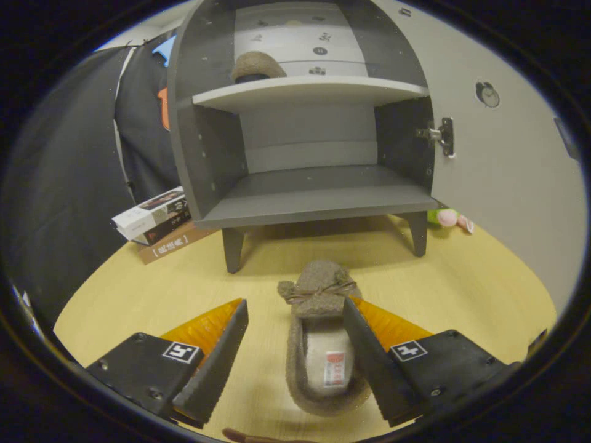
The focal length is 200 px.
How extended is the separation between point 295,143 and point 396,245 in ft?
1.136

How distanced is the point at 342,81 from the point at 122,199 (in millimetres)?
976

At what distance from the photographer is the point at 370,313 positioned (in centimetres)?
11.4

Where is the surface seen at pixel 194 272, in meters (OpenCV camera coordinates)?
(-0.185, 0.106, 0.327)

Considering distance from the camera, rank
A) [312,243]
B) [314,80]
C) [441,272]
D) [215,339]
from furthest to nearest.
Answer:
[312,243] > [441,272] > [314,80] > [215,339]

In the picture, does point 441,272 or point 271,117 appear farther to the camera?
point 271,117

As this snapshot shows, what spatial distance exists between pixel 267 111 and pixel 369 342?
1.653 feet

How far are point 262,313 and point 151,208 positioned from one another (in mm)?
368

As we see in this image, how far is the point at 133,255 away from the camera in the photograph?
1.262 feet

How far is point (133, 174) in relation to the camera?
670mm

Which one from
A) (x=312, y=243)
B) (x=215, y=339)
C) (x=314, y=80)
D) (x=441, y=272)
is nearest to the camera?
(x=215, y=339)

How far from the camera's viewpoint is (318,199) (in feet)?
0.883

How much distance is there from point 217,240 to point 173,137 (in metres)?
0.284

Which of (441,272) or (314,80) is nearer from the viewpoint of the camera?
(314,80)

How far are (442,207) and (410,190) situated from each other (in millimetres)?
60

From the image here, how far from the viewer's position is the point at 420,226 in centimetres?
29.6

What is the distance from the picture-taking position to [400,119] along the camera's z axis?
301mm

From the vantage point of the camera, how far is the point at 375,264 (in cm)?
31.4

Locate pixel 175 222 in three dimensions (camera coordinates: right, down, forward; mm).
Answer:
(-279, 0, 413)

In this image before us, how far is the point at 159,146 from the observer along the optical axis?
626mm

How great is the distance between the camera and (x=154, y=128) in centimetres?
59.0

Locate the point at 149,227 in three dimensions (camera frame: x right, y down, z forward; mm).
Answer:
(-307, 11, 346)

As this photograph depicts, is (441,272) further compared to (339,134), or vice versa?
(339,134)
